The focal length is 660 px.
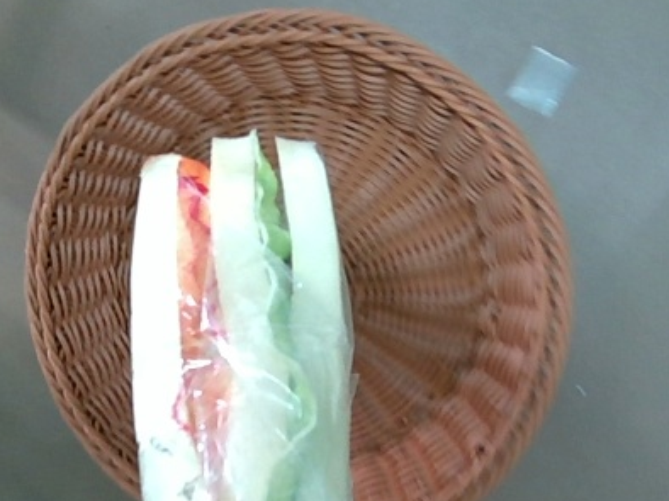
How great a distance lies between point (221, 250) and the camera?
0.154m

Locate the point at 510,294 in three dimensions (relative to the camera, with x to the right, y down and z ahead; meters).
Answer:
(0.093, 0.024, 0.355)

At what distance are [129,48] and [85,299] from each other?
15.3 centimetres

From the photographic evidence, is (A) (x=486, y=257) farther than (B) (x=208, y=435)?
Yes

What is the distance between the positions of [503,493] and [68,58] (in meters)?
0.376

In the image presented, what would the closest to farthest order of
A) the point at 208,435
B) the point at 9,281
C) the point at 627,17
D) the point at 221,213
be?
1. the point at 208,435
2. the point at 221,213
3. the point at 627,17
4. the point at 9,281

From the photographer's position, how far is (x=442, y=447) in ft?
1.201

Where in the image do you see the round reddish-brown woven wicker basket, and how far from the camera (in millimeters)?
(452, 236), 372 millimeters

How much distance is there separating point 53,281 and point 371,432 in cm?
20.5

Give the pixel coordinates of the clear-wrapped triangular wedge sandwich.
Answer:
(240, 398)

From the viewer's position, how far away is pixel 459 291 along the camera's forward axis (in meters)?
0.376

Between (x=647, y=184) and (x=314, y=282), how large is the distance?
0.917 ft

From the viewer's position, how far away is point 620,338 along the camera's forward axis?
1.248 feet

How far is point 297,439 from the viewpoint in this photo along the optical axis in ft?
0.425

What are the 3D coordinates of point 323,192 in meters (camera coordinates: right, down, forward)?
(-0.003, -0.015, 0.176)

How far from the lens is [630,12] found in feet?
1.183

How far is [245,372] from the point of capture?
0.134 meters

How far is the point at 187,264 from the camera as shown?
152mm

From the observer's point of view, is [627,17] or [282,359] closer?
[282,359]
